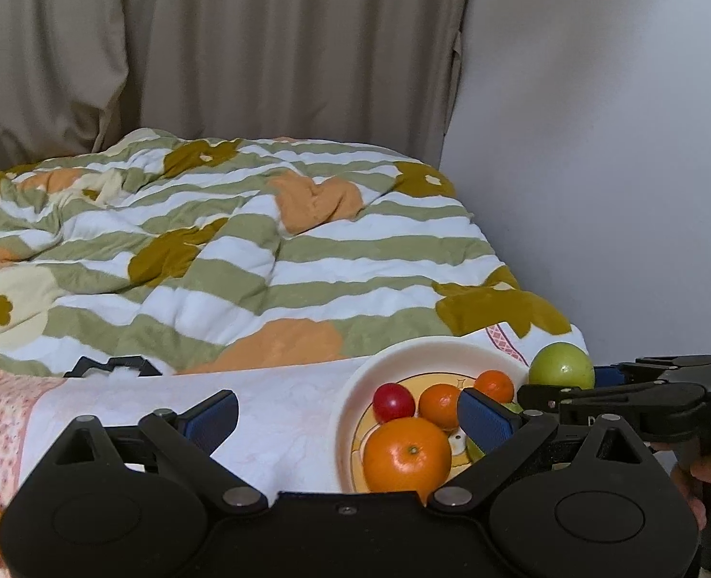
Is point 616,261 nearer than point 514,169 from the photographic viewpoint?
Yes

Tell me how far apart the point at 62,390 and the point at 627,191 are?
2.999 feet

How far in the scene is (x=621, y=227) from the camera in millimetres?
575

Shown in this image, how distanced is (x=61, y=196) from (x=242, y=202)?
0.493 metres

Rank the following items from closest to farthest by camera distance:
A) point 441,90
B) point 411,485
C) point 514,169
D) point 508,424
point 508,424
point 411,485
point 514,169
point 441,90

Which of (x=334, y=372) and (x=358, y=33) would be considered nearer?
(x=334, y=372)

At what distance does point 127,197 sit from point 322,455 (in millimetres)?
845

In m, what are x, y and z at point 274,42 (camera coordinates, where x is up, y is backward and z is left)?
(0.809, -0.947, 0.256)

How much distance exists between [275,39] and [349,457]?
47.24 inches

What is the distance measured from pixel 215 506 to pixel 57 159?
1340 mm

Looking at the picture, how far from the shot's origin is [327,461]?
0.200 m

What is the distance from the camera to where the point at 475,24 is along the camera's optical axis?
2.901 ft

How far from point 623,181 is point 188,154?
1.097 meters

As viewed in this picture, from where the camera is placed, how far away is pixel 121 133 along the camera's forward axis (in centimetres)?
96.7

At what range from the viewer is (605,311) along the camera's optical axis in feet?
2.080

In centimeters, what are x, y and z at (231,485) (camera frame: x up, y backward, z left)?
(-4.0, -6.2, 2.5)

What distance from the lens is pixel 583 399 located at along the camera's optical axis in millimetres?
162

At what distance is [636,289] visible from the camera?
1.803 feet

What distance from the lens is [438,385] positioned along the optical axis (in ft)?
0.823

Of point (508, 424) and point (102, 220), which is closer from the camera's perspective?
point (508, 424)

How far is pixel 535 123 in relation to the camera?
0.768 m

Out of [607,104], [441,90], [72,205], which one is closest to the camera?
[607,104]

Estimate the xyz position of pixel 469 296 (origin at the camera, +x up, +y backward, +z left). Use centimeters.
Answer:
(-1.1, -55.3, -18.2)
